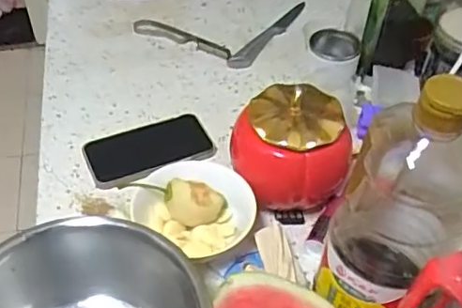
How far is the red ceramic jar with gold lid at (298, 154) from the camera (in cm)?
59.0
